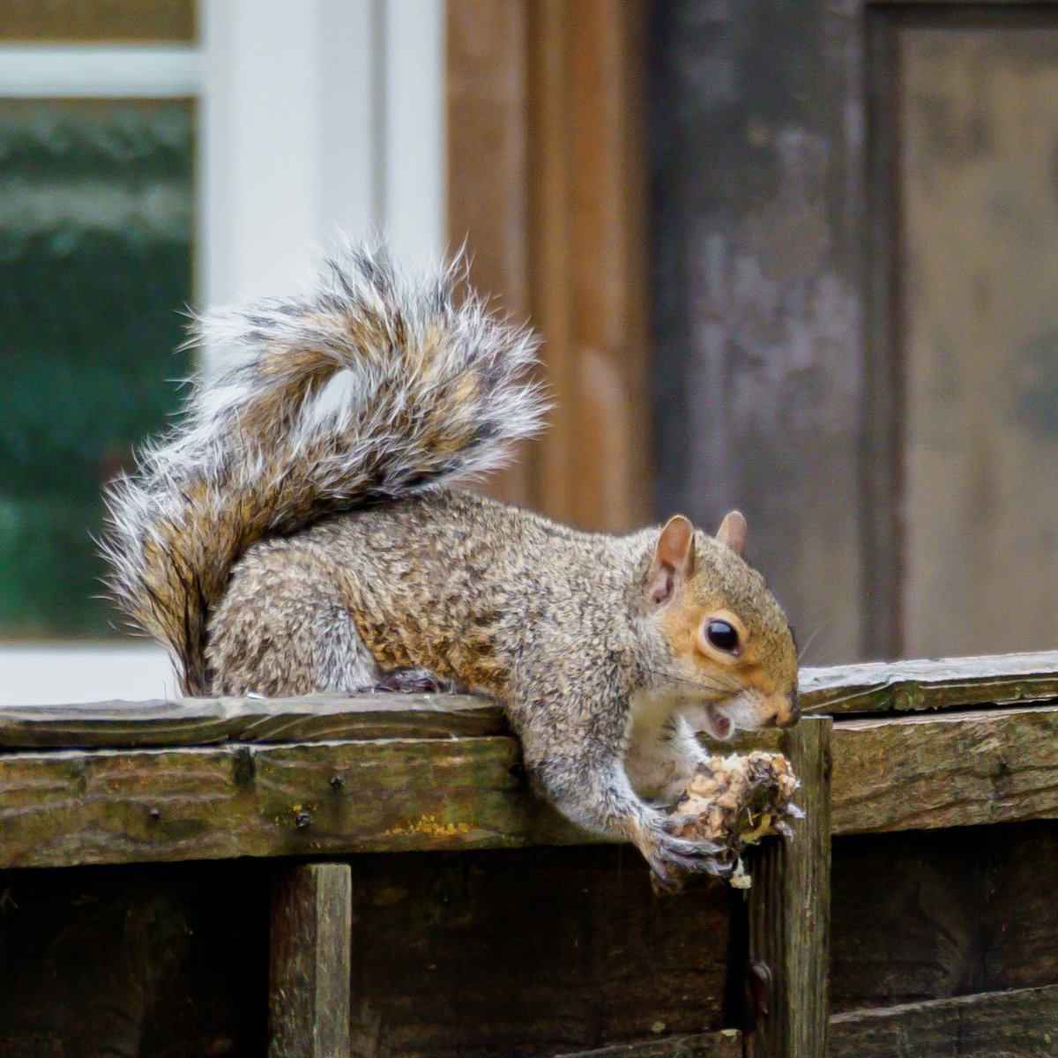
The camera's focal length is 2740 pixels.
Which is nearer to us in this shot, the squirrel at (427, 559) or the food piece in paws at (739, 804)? the food piece in paws
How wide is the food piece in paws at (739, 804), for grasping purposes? 3.2 centimetres
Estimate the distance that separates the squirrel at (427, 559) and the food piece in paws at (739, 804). 21.9 centimetres
